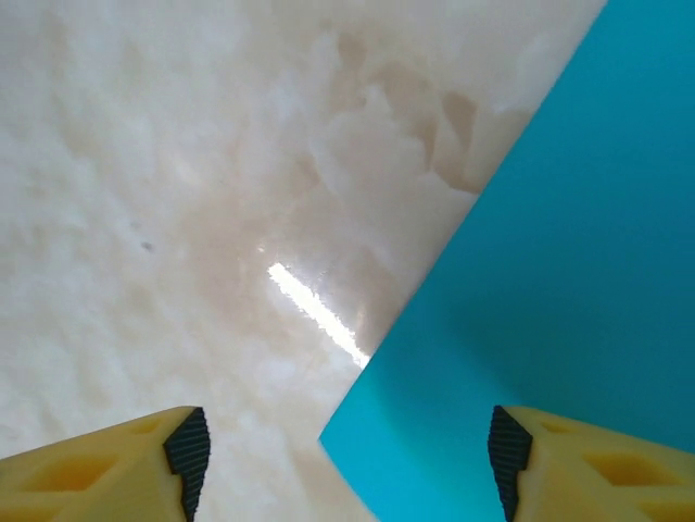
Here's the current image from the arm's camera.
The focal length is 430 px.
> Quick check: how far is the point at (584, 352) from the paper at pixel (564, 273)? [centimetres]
2.1 centimetres
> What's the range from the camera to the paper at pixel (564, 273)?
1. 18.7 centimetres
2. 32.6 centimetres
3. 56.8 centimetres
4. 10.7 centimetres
4
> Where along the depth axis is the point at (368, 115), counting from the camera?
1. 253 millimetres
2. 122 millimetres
2
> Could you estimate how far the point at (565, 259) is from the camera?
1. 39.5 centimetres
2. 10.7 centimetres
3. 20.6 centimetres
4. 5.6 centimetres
2
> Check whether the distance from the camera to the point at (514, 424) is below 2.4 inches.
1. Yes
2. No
2
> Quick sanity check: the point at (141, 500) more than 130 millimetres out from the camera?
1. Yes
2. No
2
